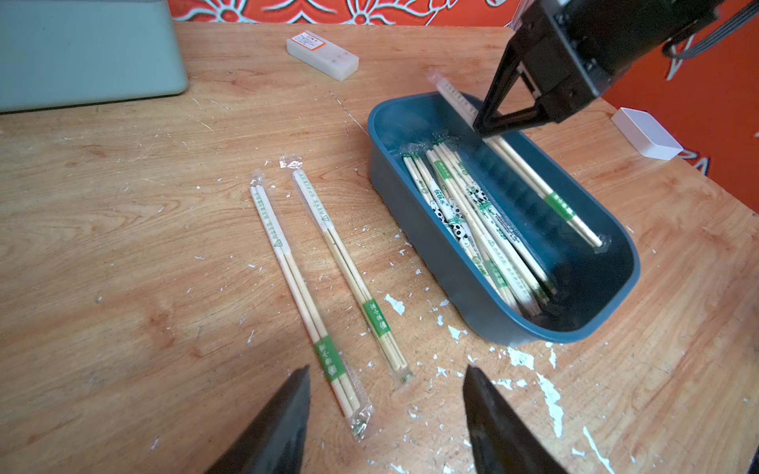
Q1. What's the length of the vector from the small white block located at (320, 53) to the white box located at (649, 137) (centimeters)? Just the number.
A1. 58.2

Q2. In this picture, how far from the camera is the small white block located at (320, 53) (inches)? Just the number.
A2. 15.0

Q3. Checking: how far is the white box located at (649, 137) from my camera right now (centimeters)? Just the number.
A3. 47.5

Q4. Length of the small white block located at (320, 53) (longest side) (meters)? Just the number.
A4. 0.102

